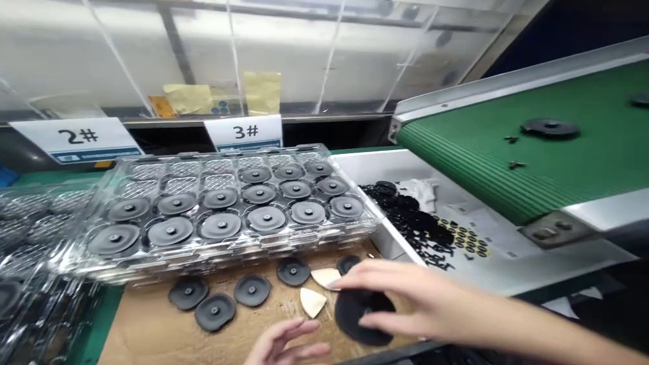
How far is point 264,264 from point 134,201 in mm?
289

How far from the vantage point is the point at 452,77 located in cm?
70.1

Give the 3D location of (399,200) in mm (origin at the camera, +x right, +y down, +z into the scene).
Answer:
(203, 69, 600)

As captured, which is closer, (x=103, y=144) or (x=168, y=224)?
(x=168, y=224)

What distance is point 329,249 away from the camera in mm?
455

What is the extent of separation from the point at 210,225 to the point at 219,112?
41.3 cm

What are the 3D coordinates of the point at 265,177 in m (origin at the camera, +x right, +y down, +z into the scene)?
(-0.129, -0.015, 0.413)

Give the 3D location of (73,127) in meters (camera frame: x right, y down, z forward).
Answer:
(-0.610, -0.182, 0.397)

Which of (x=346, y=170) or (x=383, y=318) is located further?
(x=346, y=170)

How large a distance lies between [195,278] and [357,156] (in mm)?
577

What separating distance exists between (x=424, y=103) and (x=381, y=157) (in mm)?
228

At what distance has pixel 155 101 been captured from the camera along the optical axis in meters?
0.423

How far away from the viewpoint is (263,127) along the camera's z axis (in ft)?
1.898

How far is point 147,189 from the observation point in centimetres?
34.3

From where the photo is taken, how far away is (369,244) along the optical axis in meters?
0.467

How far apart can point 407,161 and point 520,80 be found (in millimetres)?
314

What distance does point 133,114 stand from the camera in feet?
1.391

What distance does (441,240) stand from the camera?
1.700 ft

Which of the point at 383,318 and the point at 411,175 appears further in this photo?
the point at 411,175

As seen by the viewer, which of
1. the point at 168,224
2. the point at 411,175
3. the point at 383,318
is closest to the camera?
the point at 383,318

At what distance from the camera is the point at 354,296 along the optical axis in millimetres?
197

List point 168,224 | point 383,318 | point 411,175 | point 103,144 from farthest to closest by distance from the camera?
point 411,175 → point 103,144 → point 168,224 → point 383,318

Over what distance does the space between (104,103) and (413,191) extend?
84.9 cm
